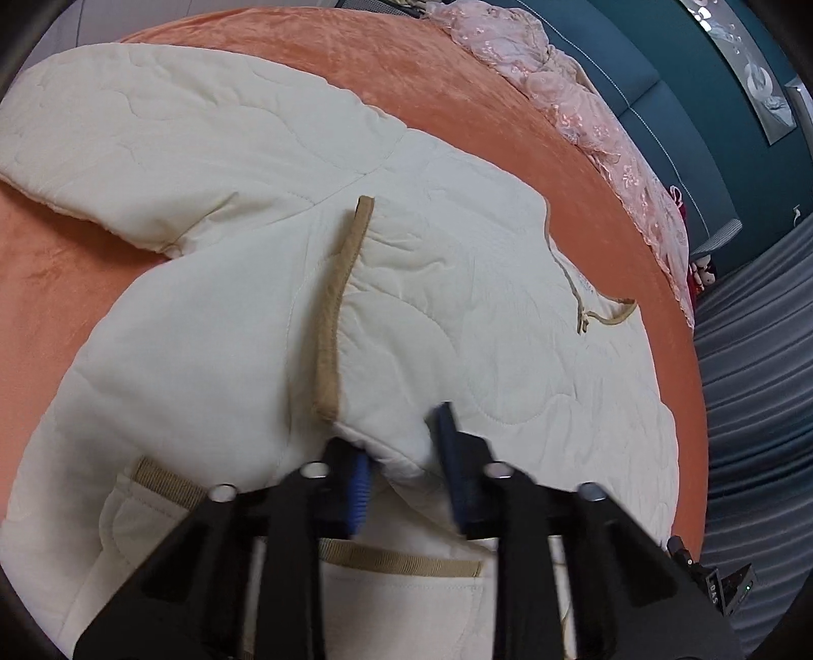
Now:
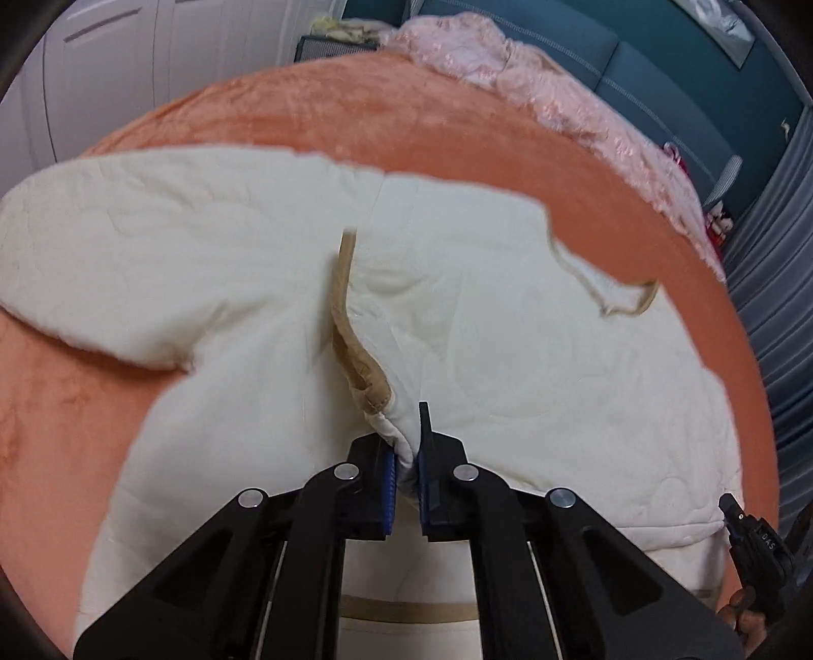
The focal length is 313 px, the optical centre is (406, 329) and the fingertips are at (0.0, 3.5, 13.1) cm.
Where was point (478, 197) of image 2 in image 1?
[488, 172]
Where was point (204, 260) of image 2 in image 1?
[219, 153]
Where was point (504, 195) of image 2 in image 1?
[511, 179]
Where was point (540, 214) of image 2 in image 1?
[541, 205]
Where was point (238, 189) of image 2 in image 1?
[267, 98]
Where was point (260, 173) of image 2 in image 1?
[292, 91]
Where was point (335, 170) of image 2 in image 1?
[362, 108]
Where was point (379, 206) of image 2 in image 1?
[398, 152]
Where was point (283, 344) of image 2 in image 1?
[283, 250]
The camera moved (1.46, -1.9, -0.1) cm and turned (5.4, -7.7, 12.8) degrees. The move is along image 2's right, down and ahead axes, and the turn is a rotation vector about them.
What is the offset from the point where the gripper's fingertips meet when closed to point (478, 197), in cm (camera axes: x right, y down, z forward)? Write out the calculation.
Same point in image 1: (488, 172)
Lens distortion: large, but it mostly cancels out here
Corrected for the turn = (488, 172) rotated by (-5.4, 7.7, -12.8) degrees = (496, 184)
Shift in x = 496 - 478 = 18 px
Pixels from centre = 496 - 406 = 90 px
Depth = (focal length × move right - pixels from centre × move ahead) / shift = (313 × 1.46 - 90 × (-0.1)) / 18 = (456.98 - (-9)) / 18 = 465.98 / 18 = 25.9 cm
Right of the camera ≈ 6.5 cm
Down from the camera ≈ -11.9 cm
Offset = (right, down, depth) - fingertips = (6.5, -11.9, 25.9) - (0.0, 3.5, 13.1) = (6.5, -15.4, 12.8) cm
Between the fingers? no
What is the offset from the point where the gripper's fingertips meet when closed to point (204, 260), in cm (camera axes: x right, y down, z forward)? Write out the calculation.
Same point in image 1: (219, 153)
Lens distortion: too large to triangulate
Depth by eye ≈ 13.6 cm
Right of the camera ≈ -10.6 cm
Down from the camera ≈ -3.6 cm
Offset = (right, down, depth) - fingertips = (-10.6, -3.6, 13.6) - (0.0, 3.5, 13.1) = (-10.6, -7.1, 0.5) cm
Between the fingers? no
